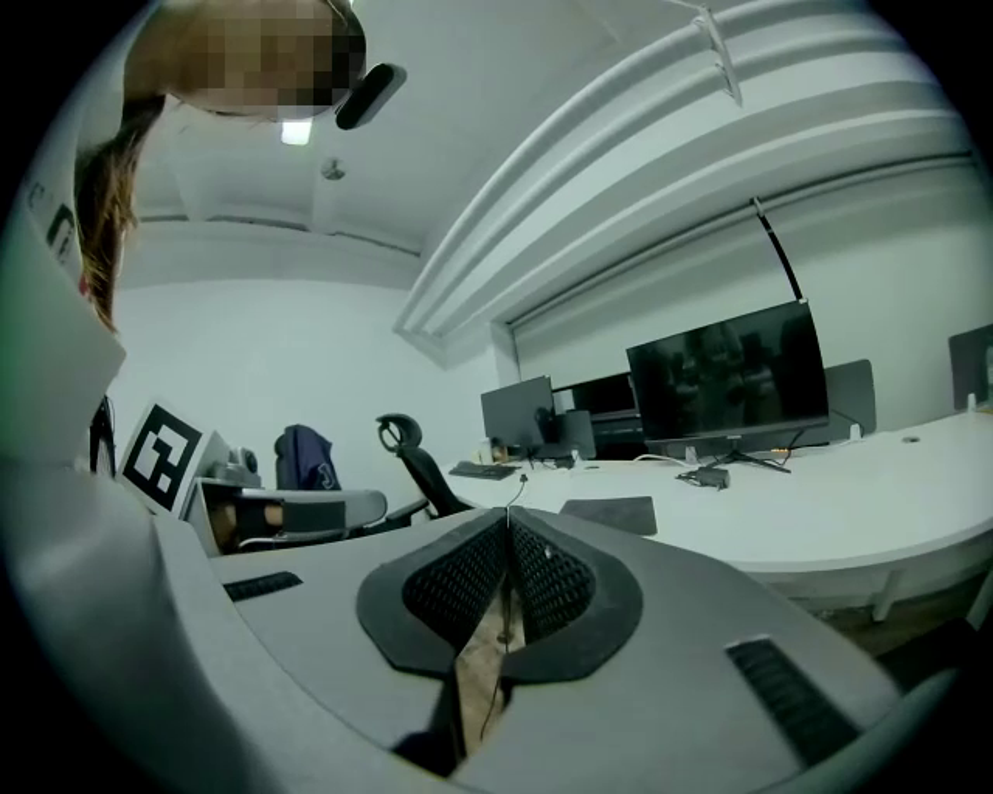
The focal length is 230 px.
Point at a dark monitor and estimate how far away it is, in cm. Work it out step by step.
Position in the image: (518, 414)
Edges: (515, 385), (523, 447)
Apparent span = sqrt((523 - 515)**2 + (447 - 385)**2) = 63 px
Real span ~ 34.4 cm
Distance = focal length * real span / apparent span = 230 * 34.4 / 63 = 125.6 cm
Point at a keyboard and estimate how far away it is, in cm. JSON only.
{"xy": [463, 470], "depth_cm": 123.9}
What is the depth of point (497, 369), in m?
1.680
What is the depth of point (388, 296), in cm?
198.9
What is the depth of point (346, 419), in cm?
161.4
